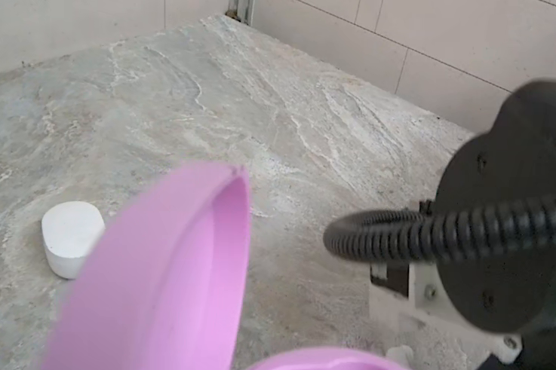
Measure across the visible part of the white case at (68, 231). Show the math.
True size ≈ 5.3 cm
Edges: (48, 264), (87, 202)
Apparent size = √((87 − 48)² + (264 − 202)²) = 73 px
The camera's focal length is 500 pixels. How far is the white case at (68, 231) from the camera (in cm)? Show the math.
Depth = focal length × true size ÷ apparent size = 500 × 5.3 ÷ 73 = 36.3 cm
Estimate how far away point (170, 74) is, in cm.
65.8
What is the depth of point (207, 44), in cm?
75.7
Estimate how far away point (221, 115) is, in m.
0.600
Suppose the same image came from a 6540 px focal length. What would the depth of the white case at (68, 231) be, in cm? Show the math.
Depth = focal length × true size ÷ apparent size = 6540 × 5.3 ÷ 73 = 474.8 cm
